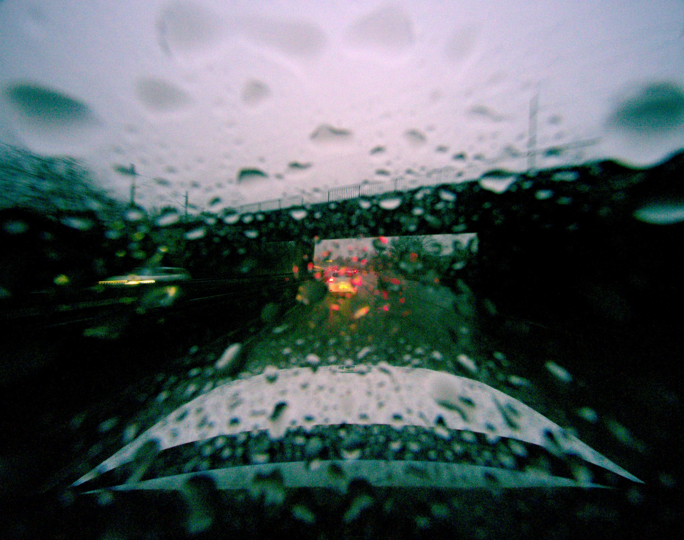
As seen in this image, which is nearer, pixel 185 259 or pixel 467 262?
pixel 467 262

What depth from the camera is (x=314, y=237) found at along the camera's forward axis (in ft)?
92.1

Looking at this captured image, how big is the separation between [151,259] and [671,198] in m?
37.0

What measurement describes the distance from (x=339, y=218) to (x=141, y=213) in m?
22.4

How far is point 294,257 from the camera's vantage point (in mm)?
23354

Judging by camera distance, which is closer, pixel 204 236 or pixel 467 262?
pixel 467 262

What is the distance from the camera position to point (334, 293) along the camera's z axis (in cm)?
1374

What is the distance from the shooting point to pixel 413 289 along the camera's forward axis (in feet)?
62.3

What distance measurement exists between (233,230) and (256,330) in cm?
2338

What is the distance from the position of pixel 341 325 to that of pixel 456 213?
9211 mm

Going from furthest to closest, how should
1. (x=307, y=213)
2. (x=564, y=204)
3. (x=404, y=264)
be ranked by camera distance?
(x=307, y=213)
(x=404, y=264)
(x=564, y=204)

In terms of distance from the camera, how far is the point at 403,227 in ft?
64.0

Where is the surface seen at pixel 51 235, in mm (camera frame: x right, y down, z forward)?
(-24463, -2687, 21215)

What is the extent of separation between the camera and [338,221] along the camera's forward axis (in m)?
19.6

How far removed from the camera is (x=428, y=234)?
2254 cm

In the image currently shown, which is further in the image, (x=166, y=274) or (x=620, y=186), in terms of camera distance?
(x=166, y=274)

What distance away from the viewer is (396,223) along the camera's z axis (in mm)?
18163

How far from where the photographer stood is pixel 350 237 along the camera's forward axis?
27021mm

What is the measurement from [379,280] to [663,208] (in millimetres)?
13840

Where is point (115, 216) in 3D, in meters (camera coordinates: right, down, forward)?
(-22.08, -4.89, 24.46)

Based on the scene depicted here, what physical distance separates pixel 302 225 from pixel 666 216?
20004 millimetres

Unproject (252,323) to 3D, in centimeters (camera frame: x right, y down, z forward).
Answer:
(-258, 149, 701)

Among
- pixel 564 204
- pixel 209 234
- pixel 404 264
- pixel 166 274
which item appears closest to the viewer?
pixel 564 204
